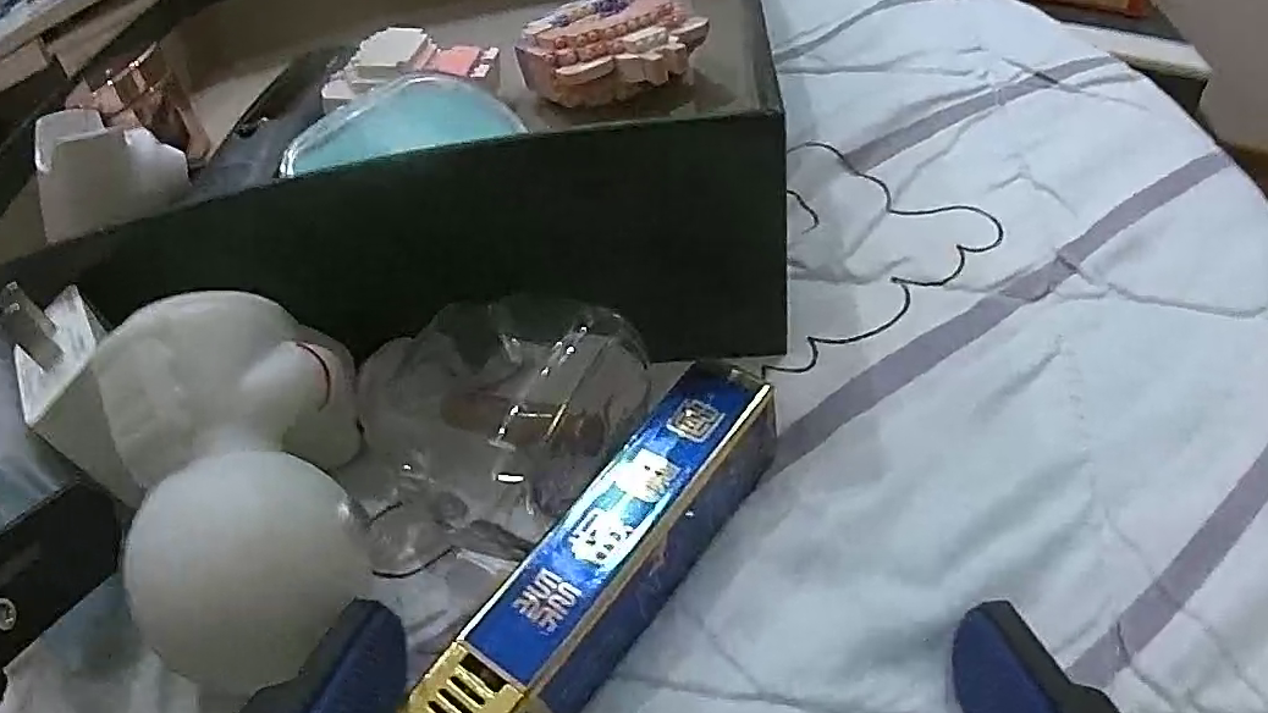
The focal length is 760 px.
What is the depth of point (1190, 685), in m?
0.097
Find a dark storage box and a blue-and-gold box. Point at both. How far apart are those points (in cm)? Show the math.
Dark storage box: at (644, 209), depth: about 12.4 cm
Blue-and-gold box: at (502, 694), depth: about 9.8 cm
Gap across the image: about 7.6 cm
Depth gap = 12.4 - 9.8 = 2.6 cm
Distance = sqrt(gap across the image^2 + depth gap^2) = sqrt(7.6^2 + 2.6^2) = 8.0 cm
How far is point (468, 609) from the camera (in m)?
0.124
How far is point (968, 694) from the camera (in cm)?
10.0
